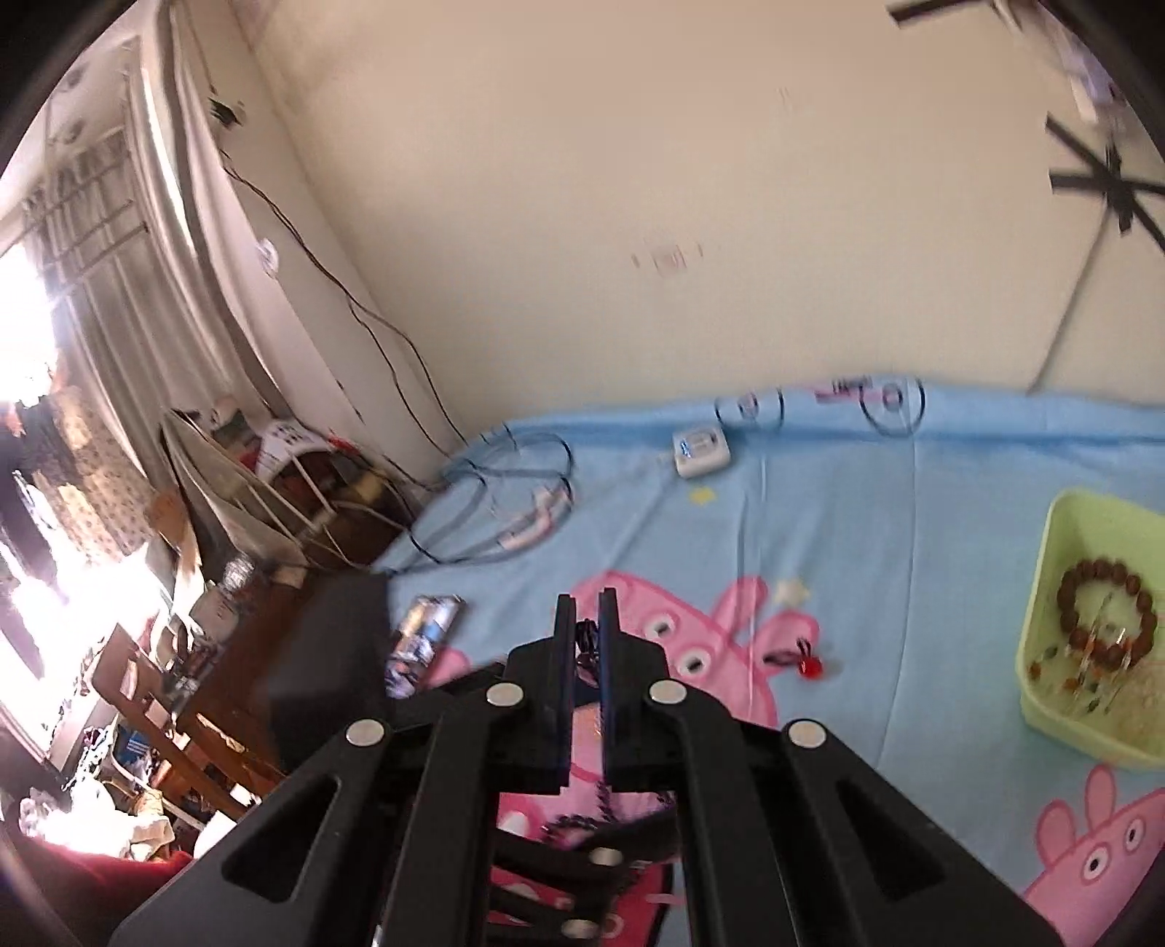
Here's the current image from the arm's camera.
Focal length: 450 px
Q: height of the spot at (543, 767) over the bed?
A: 198 mm
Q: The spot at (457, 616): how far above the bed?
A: 0 mm
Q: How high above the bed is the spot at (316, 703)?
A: 210 mm
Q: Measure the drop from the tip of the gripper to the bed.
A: 168 mm
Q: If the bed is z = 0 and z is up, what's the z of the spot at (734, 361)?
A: 74 mm
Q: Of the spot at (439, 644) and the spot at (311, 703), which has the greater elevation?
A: the spot at (311, 703)
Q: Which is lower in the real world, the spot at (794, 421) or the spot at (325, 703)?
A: the spot at (794, 421)
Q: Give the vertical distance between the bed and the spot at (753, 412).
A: 33 mm
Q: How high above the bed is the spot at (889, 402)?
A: 34 mm
